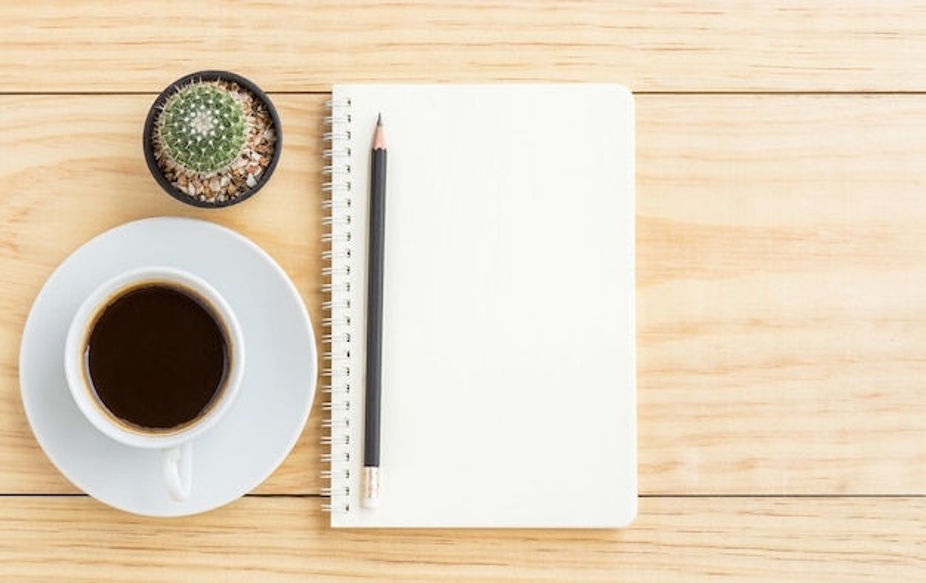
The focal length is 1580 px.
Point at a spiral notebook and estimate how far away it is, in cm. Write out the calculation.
Position in the image: (487, 307)
Edge pixels: (487, 85), (487, 524)
Size in pixels = 524 - 85 = 439 px
Physical size ≈ 21.1 cm
Distance = focal length · physical size / size in pixels = 1580 · 21.1 / 439 = 75.9 cm
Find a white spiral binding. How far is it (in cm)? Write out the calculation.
Position in the image: (336, 304)
Edge pixels: (336, 99), (336, 511)
Size in pixels = 511 - 99 = 412 px
Physical size ≈ 19.7 cm
Distance = focal length · physical size / size in pixels = 1580 · 19.7 / 412 = 75.5 cm
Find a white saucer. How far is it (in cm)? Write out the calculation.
Position in the image: (256, 398)
Edge pixels: (43, 449), (298, 295)
Size in pixels = √((298 - 43)² + (449 - 295)²) = 298 px
Physical size ≈ 14.0 cm
Distance = focal length · physical size / size in pixels = 1580 · 14.0 / 298 = 74.2 cm
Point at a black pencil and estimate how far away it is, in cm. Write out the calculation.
Position in the image: (374, 318)
Edge pixels: (372, 505), (380, 114)
Size in pixels = √((380 - 372)² + (505 - 114)²) = 391 px
Physical size ≈ 18.6 cm
Distance = focal length · physical size / size in pixels = 1580 · 18.6 / 391 = 75.2 cm
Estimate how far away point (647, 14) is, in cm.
77.2
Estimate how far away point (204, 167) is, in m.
0.716
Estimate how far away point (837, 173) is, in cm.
77.2
